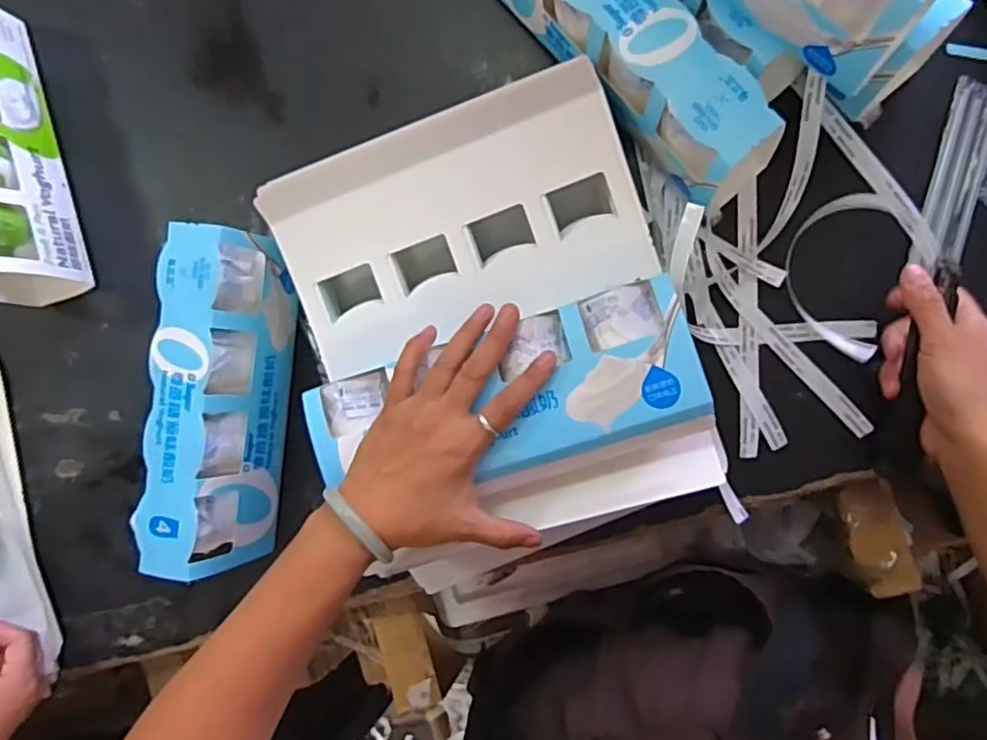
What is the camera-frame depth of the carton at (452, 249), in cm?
47.3
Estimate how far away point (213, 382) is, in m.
0.494
